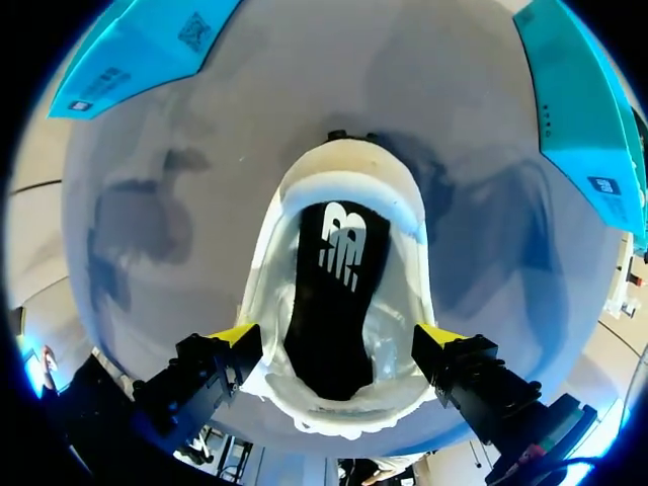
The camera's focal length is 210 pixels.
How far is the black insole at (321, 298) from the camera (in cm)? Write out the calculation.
Actual span ≈ 5.2 cm
Edge pixels: (294, 295), (369, 304)
Span in pixels = sqrt((369 - 294)^2 + (304 - 295)^2) = 76 px
Depth = focal length * actual span / span in pixels = 210 * 5.2 / 76 = 14.4 cm
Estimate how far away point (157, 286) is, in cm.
19.9
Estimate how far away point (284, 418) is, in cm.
25.5
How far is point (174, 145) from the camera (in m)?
0.157
